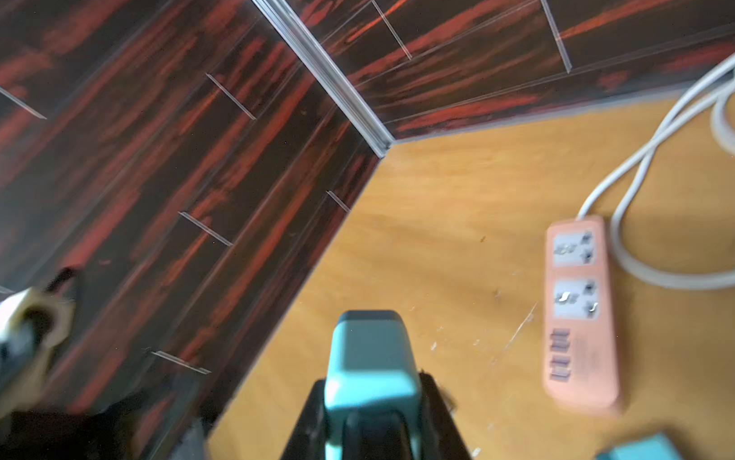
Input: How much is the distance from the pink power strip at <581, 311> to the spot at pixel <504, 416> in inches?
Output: 4.5 inches
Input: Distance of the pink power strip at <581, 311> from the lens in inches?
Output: 10.3 inches
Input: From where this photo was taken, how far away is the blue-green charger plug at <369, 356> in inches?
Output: 3.2 inches
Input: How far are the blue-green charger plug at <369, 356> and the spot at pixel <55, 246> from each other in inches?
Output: 25.2 inches
